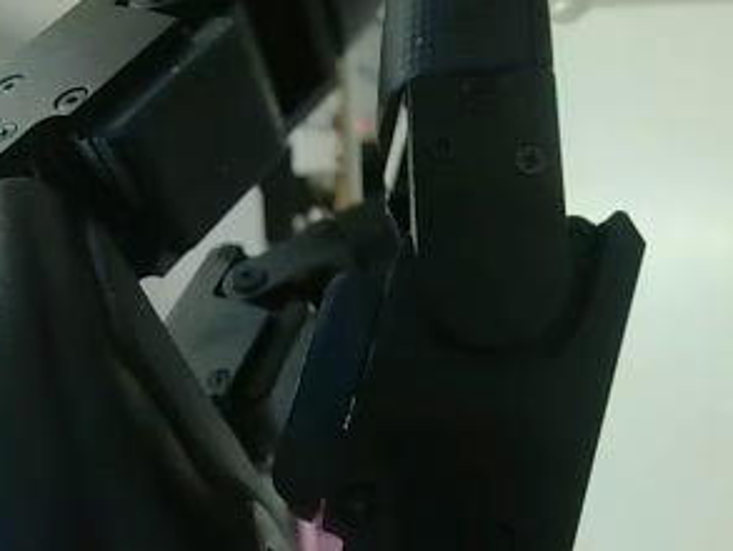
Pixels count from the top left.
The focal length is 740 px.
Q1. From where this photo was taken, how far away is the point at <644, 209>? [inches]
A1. approximately 15.8in

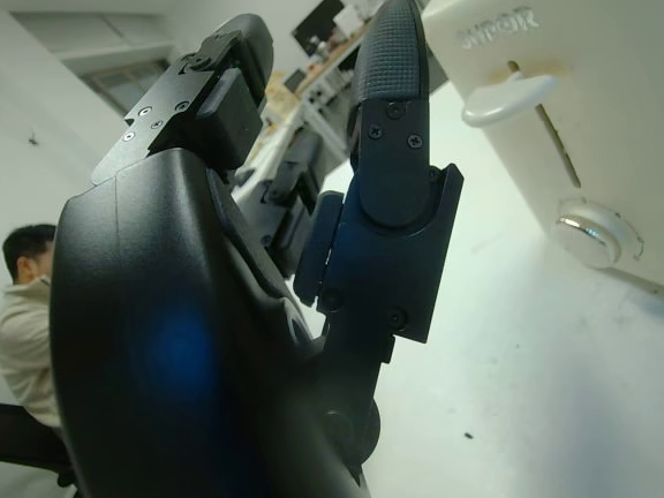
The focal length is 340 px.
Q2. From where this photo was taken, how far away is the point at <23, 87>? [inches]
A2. approximately 77.0in

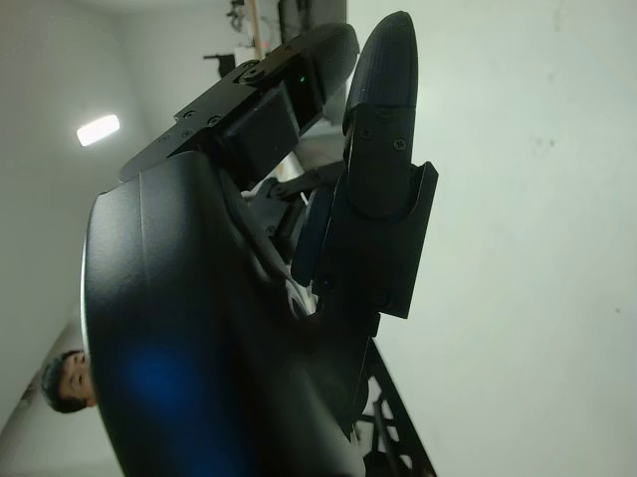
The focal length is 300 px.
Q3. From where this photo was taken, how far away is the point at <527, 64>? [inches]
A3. approximately 7.4in

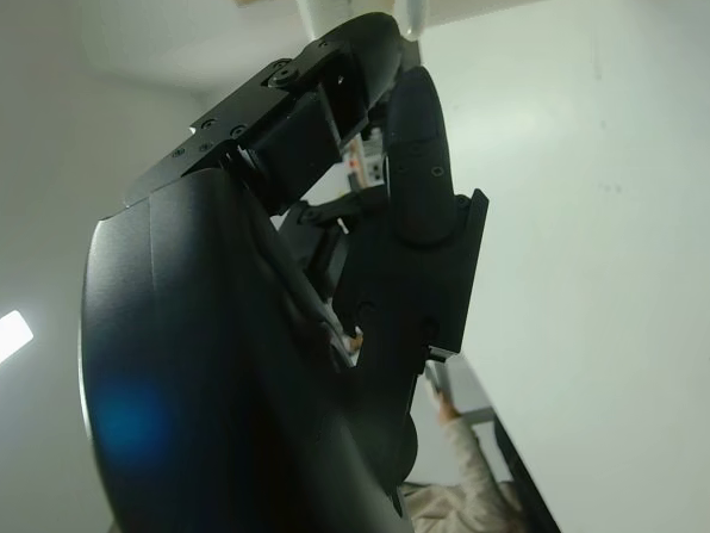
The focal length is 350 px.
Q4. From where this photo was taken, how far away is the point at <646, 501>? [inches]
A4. approximately 10.9in

